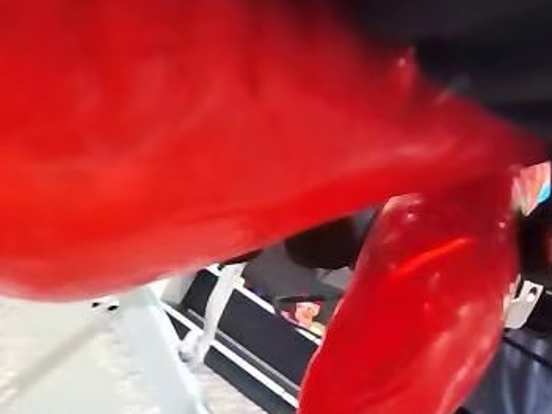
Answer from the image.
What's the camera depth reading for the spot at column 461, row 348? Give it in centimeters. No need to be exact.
About 8 cm
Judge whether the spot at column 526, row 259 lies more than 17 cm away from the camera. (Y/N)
N
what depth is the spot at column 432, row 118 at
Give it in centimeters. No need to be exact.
About 6 cm
